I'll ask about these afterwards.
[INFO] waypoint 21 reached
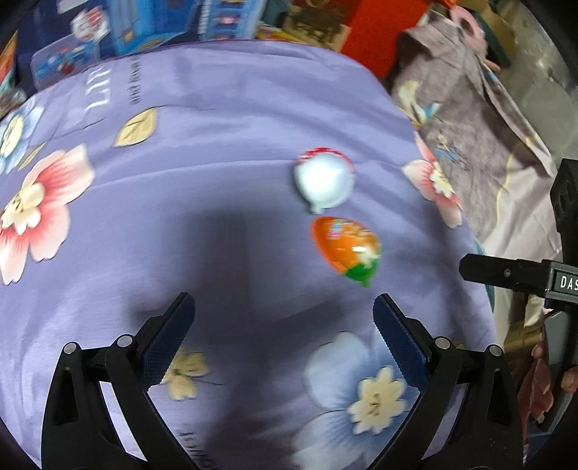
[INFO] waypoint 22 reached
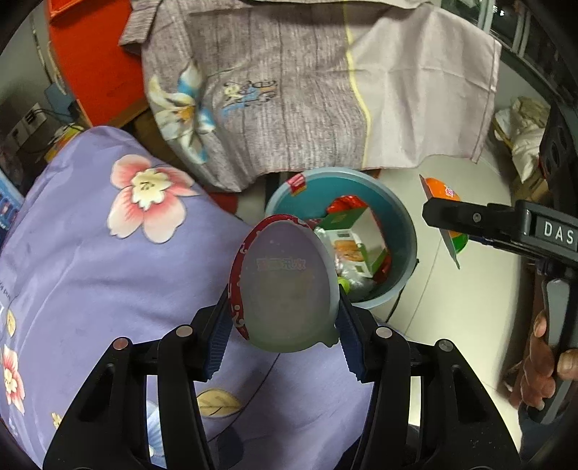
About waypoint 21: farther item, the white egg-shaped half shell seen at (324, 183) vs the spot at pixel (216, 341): The white egg-shaped half shell seen at (324, 183)
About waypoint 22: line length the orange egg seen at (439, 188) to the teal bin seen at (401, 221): 219 mm
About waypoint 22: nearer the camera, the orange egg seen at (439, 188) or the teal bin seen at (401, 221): The orange egg
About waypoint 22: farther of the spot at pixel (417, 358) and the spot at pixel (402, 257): The spot at pixel (402, 257)
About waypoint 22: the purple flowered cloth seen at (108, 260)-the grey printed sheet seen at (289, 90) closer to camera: The purple flowered cloth
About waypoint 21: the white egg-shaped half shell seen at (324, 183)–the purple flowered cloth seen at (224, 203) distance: 84 mm
